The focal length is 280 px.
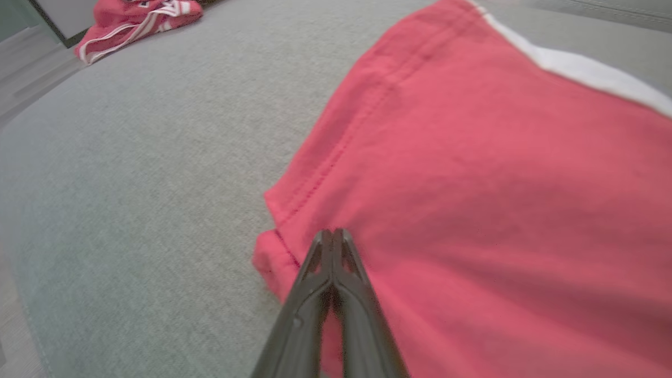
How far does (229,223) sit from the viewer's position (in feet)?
0.492

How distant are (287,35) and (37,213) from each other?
260mm

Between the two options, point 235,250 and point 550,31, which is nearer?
point 235,250

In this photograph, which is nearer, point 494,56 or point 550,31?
point 494,56

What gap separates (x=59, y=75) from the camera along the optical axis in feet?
4.397

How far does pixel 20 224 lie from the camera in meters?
0.207

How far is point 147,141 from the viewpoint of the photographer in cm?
21.1

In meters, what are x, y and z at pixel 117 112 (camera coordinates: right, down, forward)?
(-0.198, -0.070, 0.250)

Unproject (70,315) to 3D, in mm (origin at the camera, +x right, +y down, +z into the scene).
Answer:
(-156, 73, 147)

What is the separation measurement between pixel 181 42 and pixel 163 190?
228 mm

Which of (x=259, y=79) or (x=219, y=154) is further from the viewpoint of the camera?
(x=259, y=79)

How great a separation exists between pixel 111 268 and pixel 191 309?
0.068 metres

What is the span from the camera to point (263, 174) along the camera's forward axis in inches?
6.50

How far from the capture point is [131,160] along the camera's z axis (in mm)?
203

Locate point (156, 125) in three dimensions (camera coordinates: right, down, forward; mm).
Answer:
(-142, -51, 221)

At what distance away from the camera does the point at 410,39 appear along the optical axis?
4.85 inches

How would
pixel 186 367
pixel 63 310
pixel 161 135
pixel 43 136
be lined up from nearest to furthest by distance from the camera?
1. pixel 186 367
2. pixel 63 310
3. pixel 161 135
4. pixel 43 136

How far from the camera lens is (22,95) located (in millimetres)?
1270

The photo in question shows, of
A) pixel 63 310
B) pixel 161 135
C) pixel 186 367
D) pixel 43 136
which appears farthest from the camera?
pixel 43 136

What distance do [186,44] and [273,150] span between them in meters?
0.228

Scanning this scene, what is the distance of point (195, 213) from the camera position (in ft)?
0.522

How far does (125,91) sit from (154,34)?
152mm

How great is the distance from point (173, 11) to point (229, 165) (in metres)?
0.296
